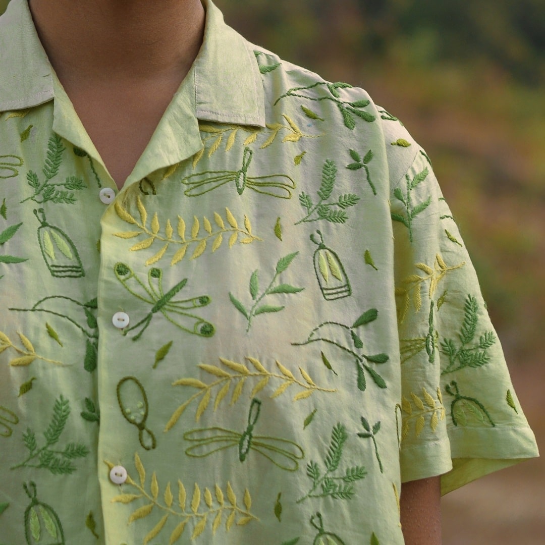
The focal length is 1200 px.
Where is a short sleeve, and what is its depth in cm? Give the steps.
Position in the image: (447, 348)
Opposite edges: (406, 141), (472, 479)
Span in pixels = √((472 - 406)² + (479 - 141)²) = 344 px
True span ≈ 24.3 cm
Depth = focal length × true span / span in pixels = 1200 × 24.3 / 344 = 84.8 cm
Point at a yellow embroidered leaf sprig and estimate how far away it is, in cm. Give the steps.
Position in the image: (239, 380)
Opposite edges: (172, 385), (334, 389)
Span in pixels = √((334 - 172)² + (389 - 385)²) = 162 px
True span ≈ 10.2 cm
Depth = focal length × true span / span in pixels = 1200 × 10.2 / 162 = 75.6 cm
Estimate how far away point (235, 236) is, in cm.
78.0
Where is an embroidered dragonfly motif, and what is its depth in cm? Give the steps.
Position in the image: (245, 442)
Opposite edges: (184, 435), (303, 451)
Span in pixels = √((303 - 184)² + (451 - 435)²) = 120 px
True span ≈ 7.6 cm
Depth = focal length × true span / span in pixels = 1200 × 7.6 / 120 = 76.0 cm
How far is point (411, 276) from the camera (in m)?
0.82
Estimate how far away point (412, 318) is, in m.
0.82
